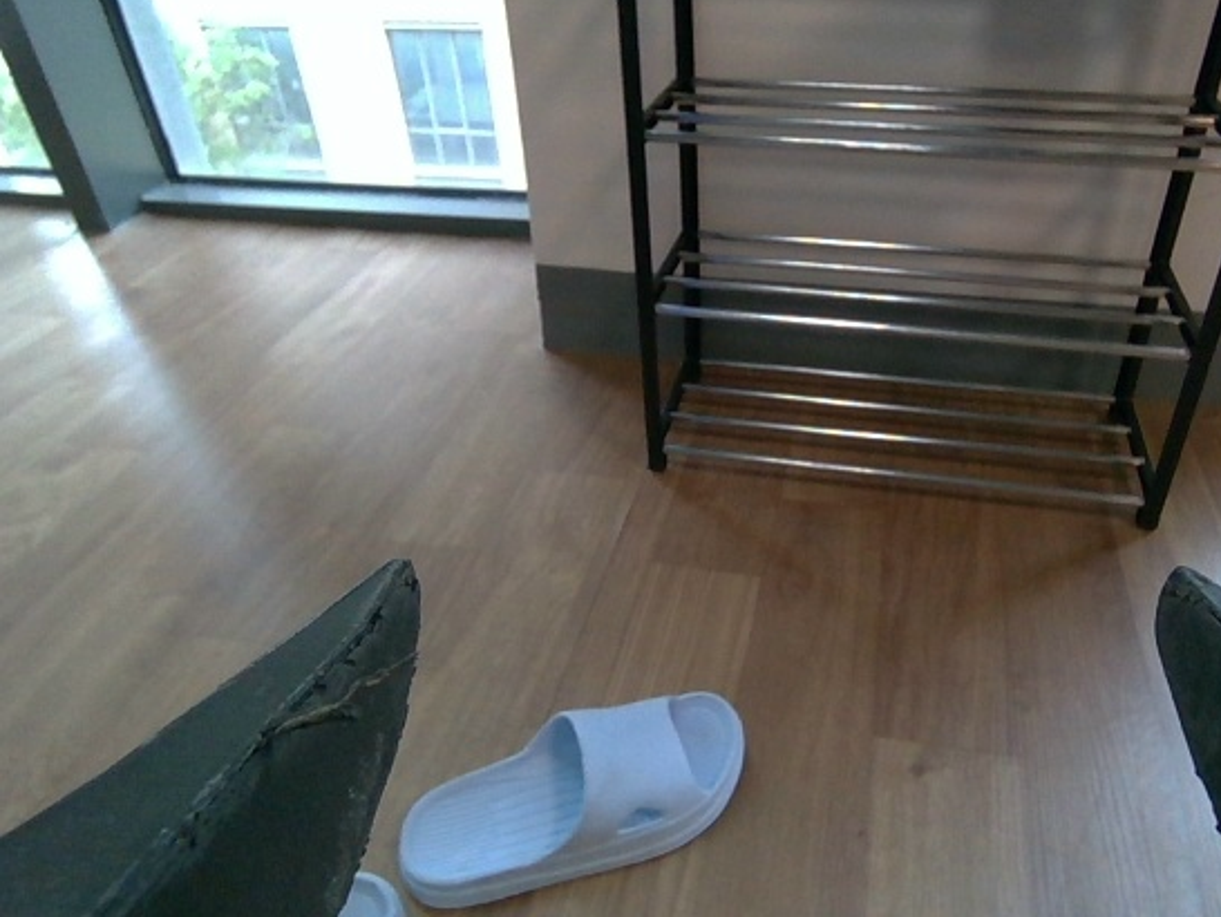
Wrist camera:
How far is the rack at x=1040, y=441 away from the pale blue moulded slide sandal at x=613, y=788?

Straight line: 63.0 cm.

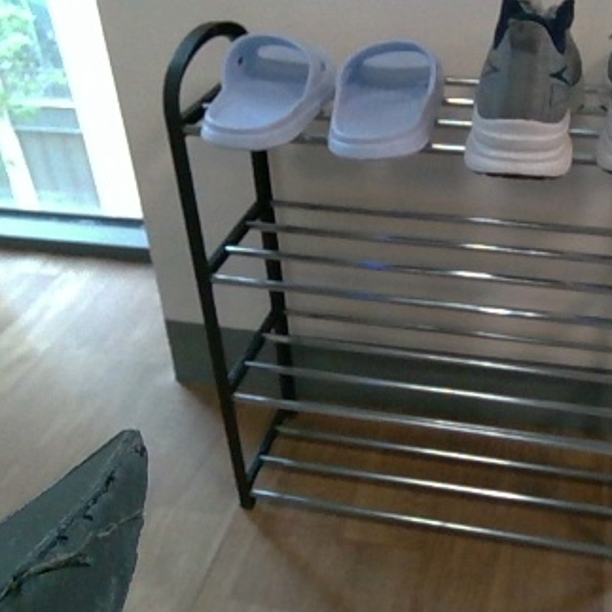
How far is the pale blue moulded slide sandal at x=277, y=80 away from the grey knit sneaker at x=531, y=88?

Straight line: 25.8 cm.

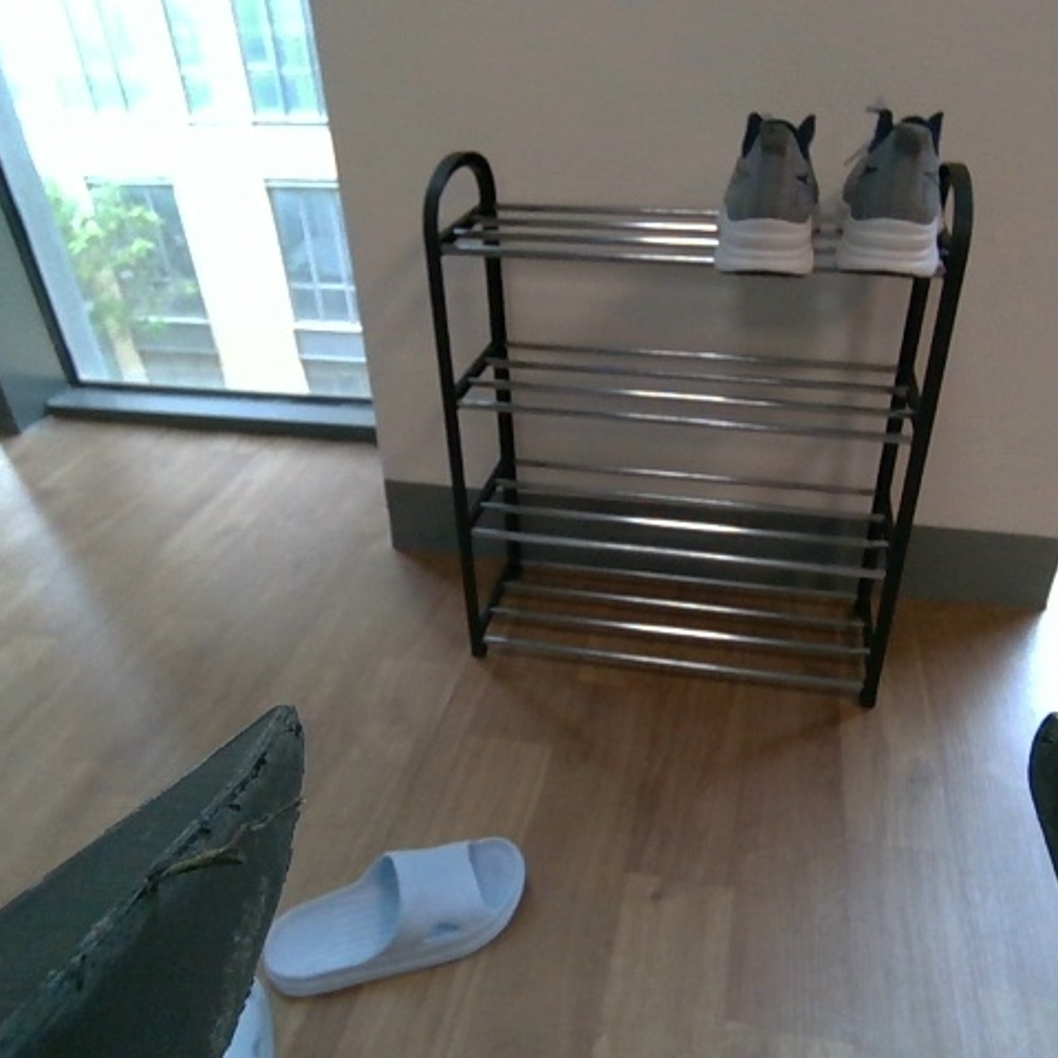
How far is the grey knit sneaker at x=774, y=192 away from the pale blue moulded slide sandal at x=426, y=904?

Straight line: 66.8 cm.

